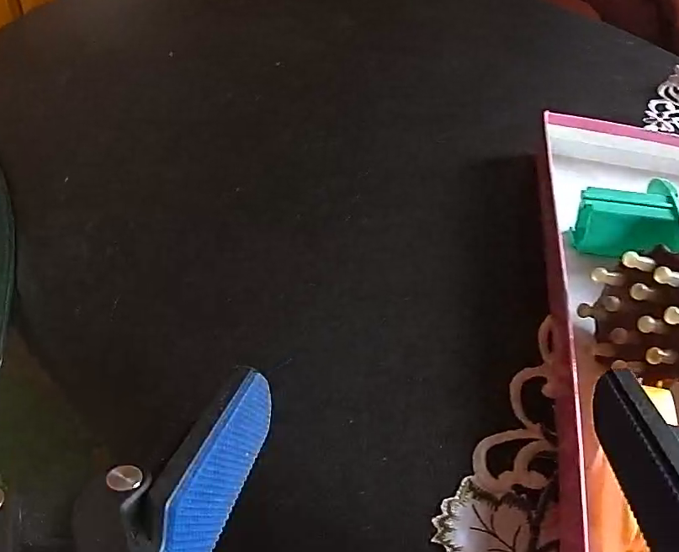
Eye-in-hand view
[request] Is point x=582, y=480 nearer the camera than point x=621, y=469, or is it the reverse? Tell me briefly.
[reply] Point x=621, y=469, it seems.
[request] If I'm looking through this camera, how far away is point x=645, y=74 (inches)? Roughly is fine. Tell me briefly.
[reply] It's 15 inches away.
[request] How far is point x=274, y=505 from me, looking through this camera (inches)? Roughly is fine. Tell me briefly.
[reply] 8 inches from the camera.
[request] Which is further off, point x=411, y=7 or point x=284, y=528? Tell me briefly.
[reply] Farther: point x=411, y=7
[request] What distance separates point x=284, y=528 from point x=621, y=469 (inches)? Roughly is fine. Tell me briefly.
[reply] About 5 inches, straight-line.
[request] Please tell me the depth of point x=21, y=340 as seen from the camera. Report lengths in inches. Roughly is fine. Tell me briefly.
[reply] It's 10 inches away.
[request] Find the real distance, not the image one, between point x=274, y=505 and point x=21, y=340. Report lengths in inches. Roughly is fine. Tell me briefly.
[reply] About 7 inches apart.
